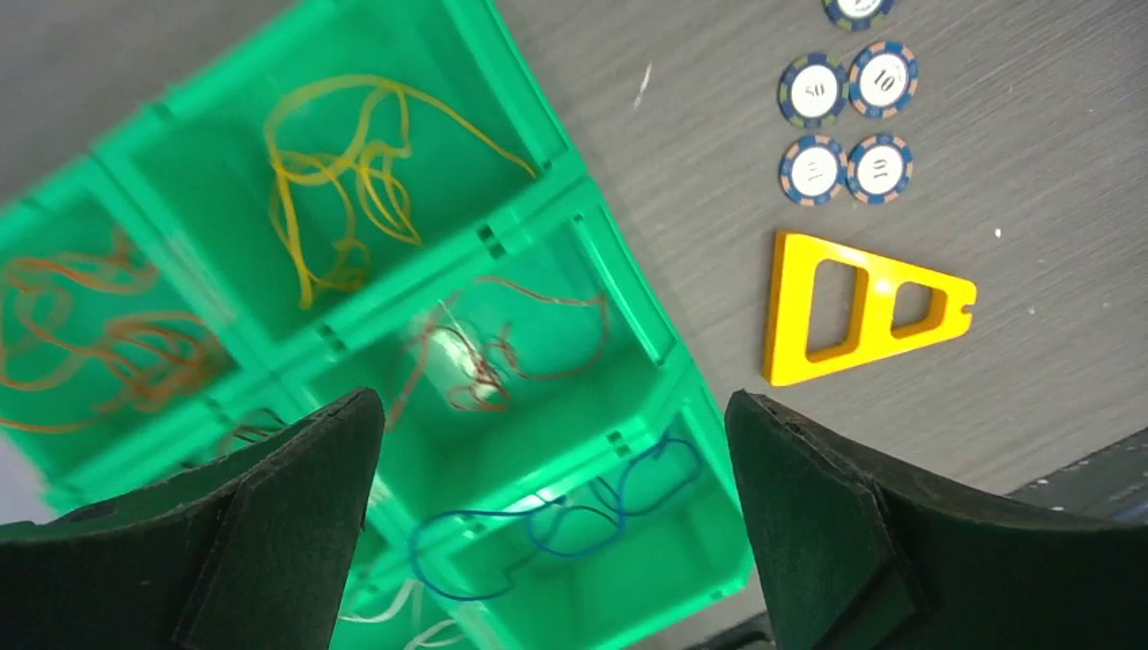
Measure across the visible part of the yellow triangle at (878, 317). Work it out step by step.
Actual size ≈ 13.0 cm
Edge pixels: (770, 307), (970, 327)
Size in the image = sqrt((970 - 770)^2 + (327 - 307)^2) = 201 px
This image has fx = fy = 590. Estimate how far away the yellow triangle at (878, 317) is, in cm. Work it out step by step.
Depth = focal length * actual size / size in the image = 590 * 13.0 / 201 = 38.2 cm
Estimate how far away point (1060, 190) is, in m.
0.357
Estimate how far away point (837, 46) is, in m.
0.324
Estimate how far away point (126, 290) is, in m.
0.338
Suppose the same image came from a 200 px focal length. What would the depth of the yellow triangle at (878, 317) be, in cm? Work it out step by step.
Depth = focal length * actual size / size in the image = 200 * 13.0 / 201 = 12.9 cm
